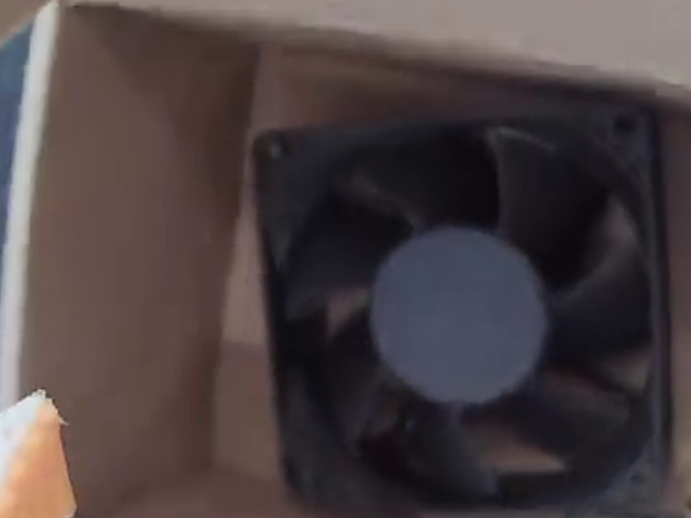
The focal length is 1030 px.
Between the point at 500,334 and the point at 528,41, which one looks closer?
the point at 528,41

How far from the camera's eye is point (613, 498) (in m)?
0.226

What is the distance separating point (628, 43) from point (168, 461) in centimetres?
16.7

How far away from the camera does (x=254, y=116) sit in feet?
0.905

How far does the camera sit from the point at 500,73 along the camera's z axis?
0.214 metres

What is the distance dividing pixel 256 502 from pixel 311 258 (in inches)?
2.73

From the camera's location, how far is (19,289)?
0.202 meters

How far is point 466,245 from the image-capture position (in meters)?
0.230

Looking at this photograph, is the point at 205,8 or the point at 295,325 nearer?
the point at 205,8

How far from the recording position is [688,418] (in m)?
0.241

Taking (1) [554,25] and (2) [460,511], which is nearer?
(1) [554,25]

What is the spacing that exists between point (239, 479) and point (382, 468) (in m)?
0.046

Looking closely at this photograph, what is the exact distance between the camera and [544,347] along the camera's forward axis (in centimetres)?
22.7

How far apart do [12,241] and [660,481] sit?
152 millimetres

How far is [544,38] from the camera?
6.37 inches

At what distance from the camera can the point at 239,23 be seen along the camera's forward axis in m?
0.204

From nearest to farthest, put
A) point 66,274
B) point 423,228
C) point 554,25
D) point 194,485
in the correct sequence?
point 554,25, point 66,274, point 423,228, point 194,485

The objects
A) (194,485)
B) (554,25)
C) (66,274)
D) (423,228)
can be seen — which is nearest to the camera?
(554,25)

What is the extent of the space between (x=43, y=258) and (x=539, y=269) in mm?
108

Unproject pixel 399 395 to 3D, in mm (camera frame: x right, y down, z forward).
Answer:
(13, 34, 251)

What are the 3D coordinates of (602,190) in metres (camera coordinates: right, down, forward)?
(0.056, -0.015, 0.221)

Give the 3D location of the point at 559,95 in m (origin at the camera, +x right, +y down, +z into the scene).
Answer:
(0.050, -0.038, 0.235)

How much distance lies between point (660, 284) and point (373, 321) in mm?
69
